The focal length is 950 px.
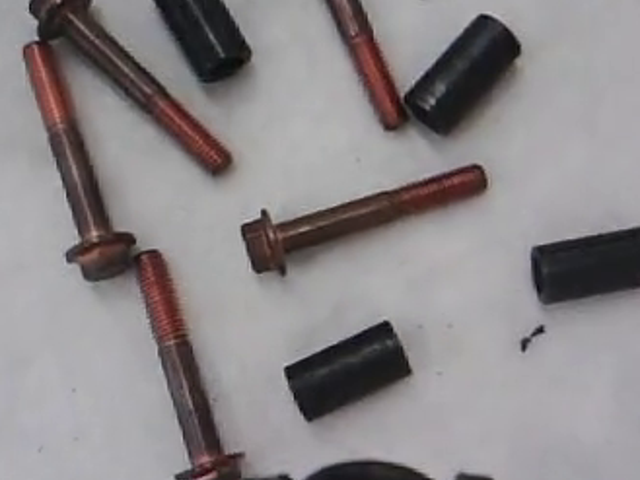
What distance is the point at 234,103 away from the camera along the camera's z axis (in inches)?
11.11

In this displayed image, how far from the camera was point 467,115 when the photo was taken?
0.28m

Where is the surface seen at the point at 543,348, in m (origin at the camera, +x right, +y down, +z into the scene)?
(0.065, 0.032, 0.275)

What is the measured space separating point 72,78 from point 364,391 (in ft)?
0.41

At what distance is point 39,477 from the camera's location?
0.923 feet

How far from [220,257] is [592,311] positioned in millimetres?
110

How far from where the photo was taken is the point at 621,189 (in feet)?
0.90

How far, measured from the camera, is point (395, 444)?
276 mm

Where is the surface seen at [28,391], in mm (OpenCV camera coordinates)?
(-85, 44, 282)

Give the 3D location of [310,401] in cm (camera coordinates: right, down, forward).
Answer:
(-0.3, 4.6, 26.9)

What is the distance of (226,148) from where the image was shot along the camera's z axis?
28.2 cm

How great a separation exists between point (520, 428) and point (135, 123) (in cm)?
14.4

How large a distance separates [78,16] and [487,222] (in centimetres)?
13.3

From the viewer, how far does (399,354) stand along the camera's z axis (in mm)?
269

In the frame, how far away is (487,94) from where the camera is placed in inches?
10.92

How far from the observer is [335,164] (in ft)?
0.92

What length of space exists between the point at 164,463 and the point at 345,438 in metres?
0.05

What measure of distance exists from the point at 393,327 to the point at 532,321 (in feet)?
0.13
